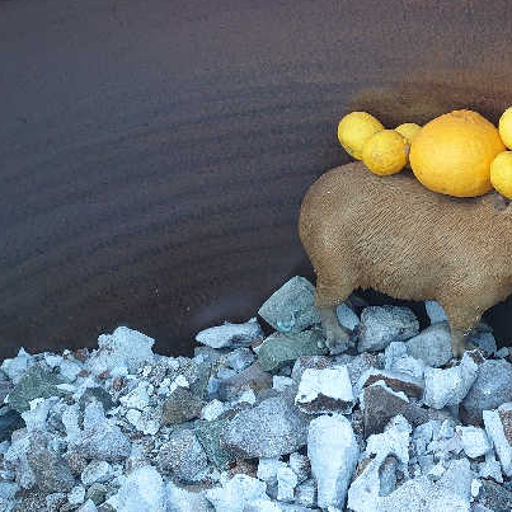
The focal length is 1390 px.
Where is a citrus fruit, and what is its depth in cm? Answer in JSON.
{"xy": [456, 154], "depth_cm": 91.9}
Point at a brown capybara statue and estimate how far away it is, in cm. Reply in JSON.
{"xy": [432, 244], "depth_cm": 96.3}
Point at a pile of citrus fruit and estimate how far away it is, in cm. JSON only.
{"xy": [471, 151], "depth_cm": 92.0}
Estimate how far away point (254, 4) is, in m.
0.946
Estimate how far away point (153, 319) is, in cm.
105.7
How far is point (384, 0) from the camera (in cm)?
93.8
